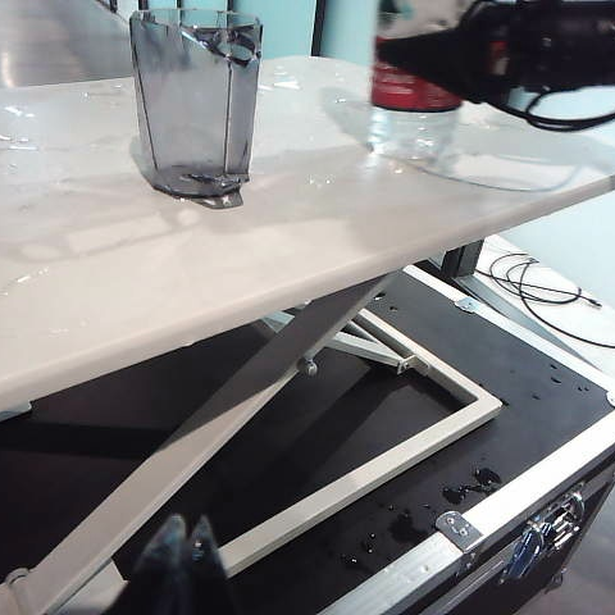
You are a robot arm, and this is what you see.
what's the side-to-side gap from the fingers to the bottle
Approximately 5.5 inches to the right.
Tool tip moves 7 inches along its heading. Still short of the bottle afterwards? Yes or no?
yes
